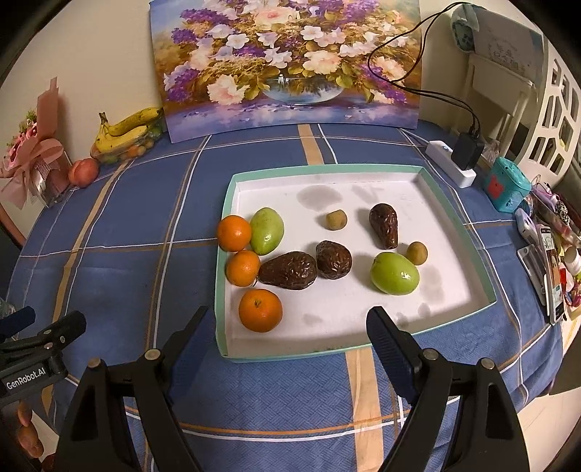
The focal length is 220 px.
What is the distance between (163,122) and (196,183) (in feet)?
0.99

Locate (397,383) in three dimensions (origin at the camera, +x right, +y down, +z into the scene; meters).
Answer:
(0.043, 0.053, 0.069)

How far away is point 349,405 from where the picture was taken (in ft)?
0.50

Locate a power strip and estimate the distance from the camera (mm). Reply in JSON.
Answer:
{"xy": [452, 163], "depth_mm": 308}

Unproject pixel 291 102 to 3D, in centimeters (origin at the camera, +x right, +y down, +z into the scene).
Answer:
(0.3, -30.2, 38.6)

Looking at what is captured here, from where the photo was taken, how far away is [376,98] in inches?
14.79

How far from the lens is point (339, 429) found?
139 mm

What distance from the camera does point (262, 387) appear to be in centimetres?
16.6

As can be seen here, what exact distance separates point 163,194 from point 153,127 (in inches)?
10.01

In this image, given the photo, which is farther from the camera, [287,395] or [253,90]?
[253,90]

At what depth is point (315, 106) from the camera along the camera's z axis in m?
0.39

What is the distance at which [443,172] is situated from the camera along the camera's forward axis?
331 millimetres

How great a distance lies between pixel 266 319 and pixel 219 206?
0.18 meters

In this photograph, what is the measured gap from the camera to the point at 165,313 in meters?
0.20

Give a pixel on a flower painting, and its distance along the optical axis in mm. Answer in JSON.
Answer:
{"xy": [290, 65], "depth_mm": 328}

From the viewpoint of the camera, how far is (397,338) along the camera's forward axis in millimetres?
80

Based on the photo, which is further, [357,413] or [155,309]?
[155,309]

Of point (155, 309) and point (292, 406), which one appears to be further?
point (155, 309)

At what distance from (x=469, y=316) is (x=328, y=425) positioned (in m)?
0.19
